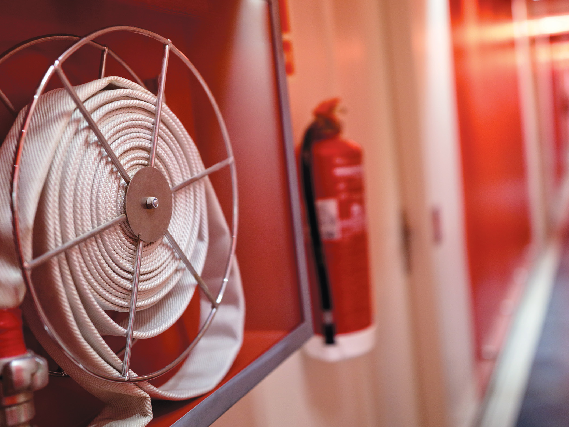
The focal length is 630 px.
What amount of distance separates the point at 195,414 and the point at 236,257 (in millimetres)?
315

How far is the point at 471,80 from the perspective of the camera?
3.76m

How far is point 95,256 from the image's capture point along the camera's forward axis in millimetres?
809

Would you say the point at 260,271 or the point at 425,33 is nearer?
the point at 260,271

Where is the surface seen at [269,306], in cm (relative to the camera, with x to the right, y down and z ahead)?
(-3, 18, 120)

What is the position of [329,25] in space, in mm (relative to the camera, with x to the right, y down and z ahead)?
(132, -547, 1833)

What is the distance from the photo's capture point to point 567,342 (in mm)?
4167

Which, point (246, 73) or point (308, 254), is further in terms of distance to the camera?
point (308, 254)

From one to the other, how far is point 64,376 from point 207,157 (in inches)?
17.3

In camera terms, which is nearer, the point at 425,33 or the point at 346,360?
the point at 346,360

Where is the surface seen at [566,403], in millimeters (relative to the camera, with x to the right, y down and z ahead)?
(1531, 1029, 3302)

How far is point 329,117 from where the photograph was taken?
1603 mm

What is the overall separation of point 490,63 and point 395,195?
2.46 meters

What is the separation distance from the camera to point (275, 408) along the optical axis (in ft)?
4.98

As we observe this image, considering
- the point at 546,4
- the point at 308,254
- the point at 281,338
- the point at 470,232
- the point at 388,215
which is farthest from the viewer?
the point at 546,4

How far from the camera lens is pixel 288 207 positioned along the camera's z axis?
1259 millimetres

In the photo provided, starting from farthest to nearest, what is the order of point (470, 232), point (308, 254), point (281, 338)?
1. point (470, 232)
2. point (308, 254)
3. point (281, 338)

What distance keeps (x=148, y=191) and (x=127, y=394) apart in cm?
27

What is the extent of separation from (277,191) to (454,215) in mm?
2029

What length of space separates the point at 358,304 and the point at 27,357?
1.07 m

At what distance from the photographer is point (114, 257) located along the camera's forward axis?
2.76 feet

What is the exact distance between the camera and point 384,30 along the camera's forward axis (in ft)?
8.01

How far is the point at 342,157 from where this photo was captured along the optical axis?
156 cm
